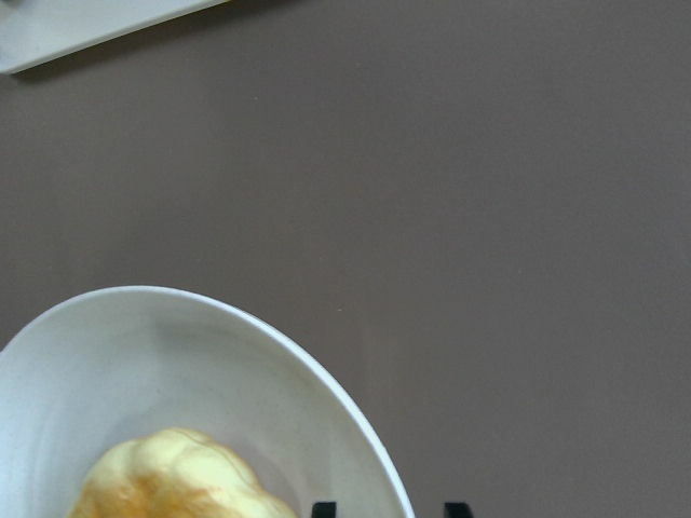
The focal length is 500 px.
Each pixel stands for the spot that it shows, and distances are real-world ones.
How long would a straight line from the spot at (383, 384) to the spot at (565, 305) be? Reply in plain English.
Just about 109 mm.
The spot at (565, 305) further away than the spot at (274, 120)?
no
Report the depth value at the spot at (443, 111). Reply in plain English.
281 mm or so.
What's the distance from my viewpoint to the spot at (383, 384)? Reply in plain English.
Approximately 290 mm.
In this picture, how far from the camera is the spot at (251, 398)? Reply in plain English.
The depth is 182 mm.
